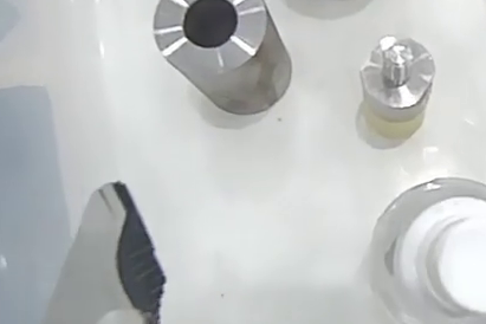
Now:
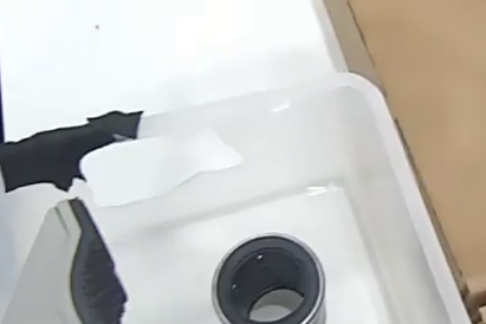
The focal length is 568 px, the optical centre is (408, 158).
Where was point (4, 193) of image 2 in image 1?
out of view
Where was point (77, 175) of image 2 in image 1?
out of view
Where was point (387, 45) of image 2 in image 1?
out of view
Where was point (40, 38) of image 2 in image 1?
out of view
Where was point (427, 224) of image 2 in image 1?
out of view
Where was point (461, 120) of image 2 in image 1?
out of view
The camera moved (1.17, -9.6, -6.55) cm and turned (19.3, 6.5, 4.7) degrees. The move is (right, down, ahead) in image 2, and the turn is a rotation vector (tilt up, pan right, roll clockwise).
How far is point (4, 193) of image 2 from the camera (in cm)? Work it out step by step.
Match in image 1: out of view, so can't triangulate
Depth by eye ≈ 26.1 cm
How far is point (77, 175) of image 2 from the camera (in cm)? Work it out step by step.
Match in image 1: out of view, so can't triangulate
Depth by eye ≈ 27.0 cm
